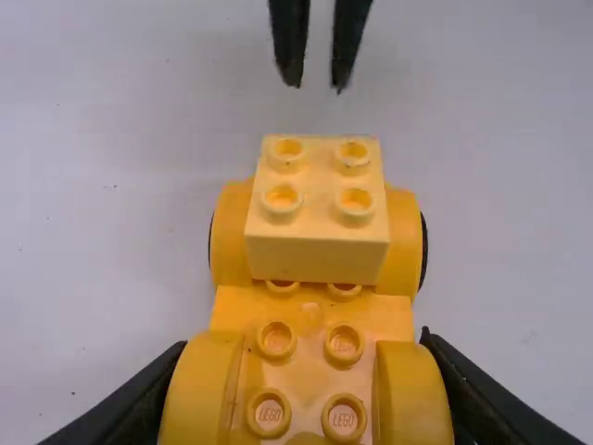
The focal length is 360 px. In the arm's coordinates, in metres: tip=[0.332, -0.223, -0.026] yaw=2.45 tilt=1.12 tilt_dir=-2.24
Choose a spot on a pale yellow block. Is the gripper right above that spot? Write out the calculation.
Pale yellow block: at (319, 209)
Going straight down, the gripper lands at: (306, 357)
Error right in the image ≈ 0.005 m
Error up in the image ≈ 0.024 m
Image right, in the arm's axes = (cos(yaw), sin(yaw)) = (cos(2.45), sin(2.45)) = (-0.770, 0.638)
Image up, in the arm's axes = (-sin(yaw), cos(yaw)) = (-0.638, -0.770)
Move = error right × image right + error up × image up = 0.005 × (-0.770, 0.638) + 0.024 × (-0.638, -0.770) = (-0.019, -0.015) m
New position = tip + move = (0.332, -0.223) + (-0.019, -0.015) = (0.313, -0.238) m
Distance to move = √((-0.019)² + (-0.015)²) = 0.024 m
Lined up (within 0.02 m)? 0.024 ≥ 0.02, so no
